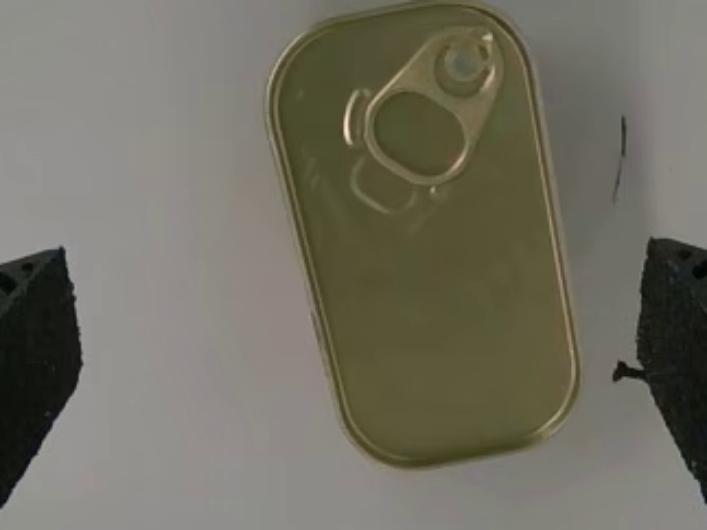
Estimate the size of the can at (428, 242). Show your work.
Actual size ≈ 10.0 cm
Edge pixels: (385, 10), (468, 455)
Size in the image = √((468 − 385)² + (455 − 10)²) = 453 px
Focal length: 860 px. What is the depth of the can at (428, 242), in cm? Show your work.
Distance from the camera = focal length × actual size ÷ size in the image = 860 × 10.0 ÷ 453 = 19.0 cm
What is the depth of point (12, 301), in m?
0.107
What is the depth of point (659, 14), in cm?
22.3
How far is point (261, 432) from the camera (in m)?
0.248
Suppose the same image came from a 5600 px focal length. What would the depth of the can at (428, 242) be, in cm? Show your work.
Distance from the camera = focal length × actual size ÷ size in the image = 5600 × 10.0 ÷ 453 = 123.6 cm
